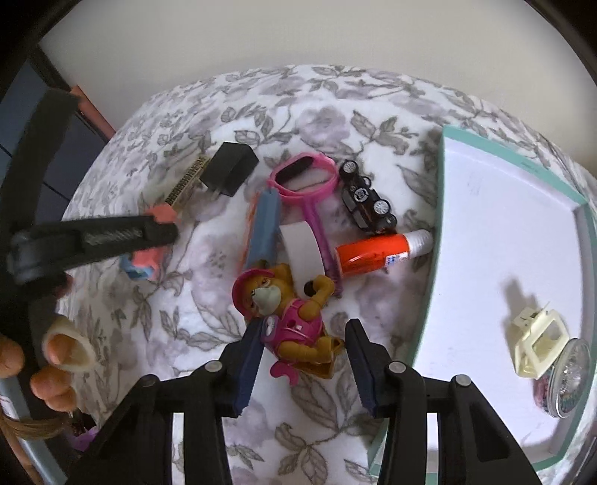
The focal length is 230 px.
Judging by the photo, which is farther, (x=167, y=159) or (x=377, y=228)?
(x=167, y=159)

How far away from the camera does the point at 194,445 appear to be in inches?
1.55

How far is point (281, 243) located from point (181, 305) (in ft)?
0.38

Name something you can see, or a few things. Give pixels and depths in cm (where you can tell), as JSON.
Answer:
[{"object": "cream clip", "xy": [538, 343]}, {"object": "teal-rimmed white tray", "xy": [497, 249], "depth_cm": 14.0}, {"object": "toy car", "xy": [367, 199], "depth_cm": 15.1}, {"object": "orange tube", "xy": [369, 254], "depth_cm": 14.5}, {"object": "round case", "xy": [571, 376]}, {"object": "block", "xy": [143, 262], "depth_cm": 13.9}]

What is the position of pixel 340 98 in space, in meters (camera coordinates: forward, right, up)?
(0.241, 0.049, 0.214)

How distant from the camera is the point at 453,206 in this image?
161 millimetres

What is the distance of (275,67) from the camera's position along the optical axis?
1.045 feet

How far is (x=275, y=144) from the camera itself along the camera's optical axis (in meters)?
0.23

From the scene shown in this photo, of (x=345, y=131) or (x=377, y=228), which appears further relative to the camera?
(x=345, y=131)

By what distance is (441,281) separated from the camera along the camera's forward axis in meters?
0.15

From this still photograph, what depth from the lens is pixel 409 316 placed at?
0.482ft

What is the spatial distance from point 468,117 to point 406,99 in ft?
0.29

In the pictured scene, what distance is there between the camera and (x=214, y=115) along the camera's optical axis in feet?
0.96

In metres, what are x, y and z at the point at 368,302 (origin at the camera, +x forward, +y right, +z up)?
(0.157, 0.046, -0.028)

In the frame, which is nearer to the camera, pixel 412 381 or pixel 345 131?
pixel 412 381

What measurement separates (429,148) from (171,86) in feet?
2.36

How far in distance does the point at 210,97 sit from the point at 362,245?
417 millimetres

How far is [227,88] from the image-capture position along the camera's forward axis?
32.5cm
